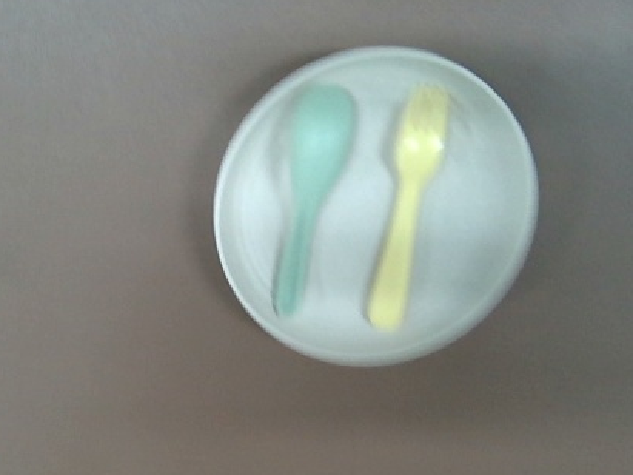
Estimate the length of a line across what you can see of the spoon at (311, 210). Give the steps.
Real span ≈ 14.5 cm
Opposite edges: (300, 307), (327, 85)
Span in pixels = √((327 − 300)² + (307 − 85)²) = 224 px
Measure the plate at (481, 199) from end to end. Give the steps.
Real span ≈ 20.2 cm
Opposite edges: (214, 205), (536, 205)
Span in pixels = 536 − 214 = 322 px
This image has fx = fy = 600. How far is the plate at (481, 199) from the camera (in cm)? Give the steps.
Depth = focal length × real span / span in pixels = 600 × 20.2 / 322 = 37.6 cm
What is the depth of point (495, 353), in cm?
43.8
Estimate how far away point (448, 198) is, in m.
0.39
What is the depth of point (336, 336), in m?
0.42
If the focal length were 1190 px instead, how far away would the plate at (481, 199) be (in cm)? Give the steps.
Depth = focal length × real span / span in pixels = 1190 × 20.2 / 322 = 74.7 cm
